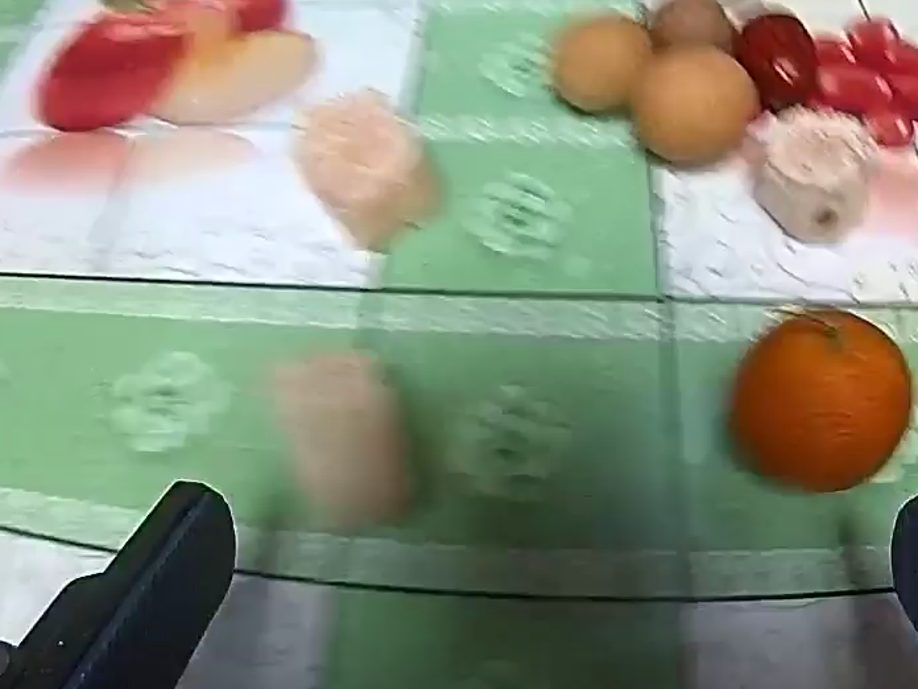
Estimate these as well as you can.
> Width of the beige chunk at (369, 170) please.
2.4 cm
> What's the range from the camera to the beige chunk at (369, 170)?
15.6 cm
